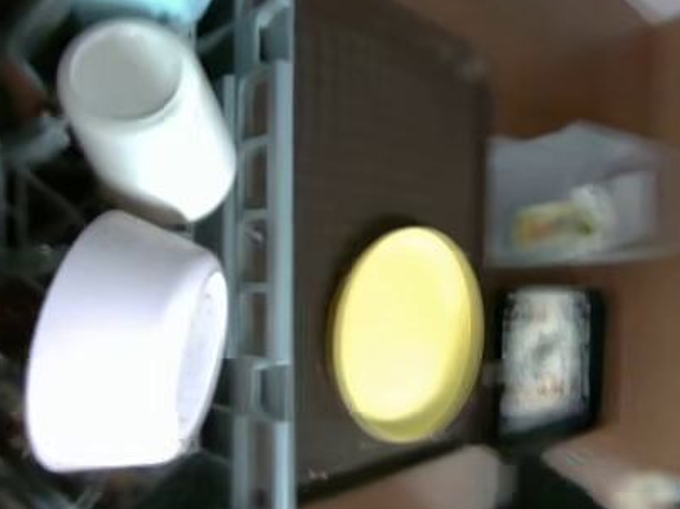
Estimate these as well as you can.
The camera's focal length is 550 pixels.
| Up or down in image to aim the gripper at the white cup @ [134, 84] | Up |
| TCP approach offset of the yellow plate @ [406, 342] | 351 millimetres |
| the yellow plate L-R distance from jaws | Right: 46 millimetres |
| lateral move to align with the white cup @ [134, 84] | Left: 90 millimetres |
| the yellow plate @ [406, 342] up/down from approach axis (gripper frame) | Down: 191 millimetres |
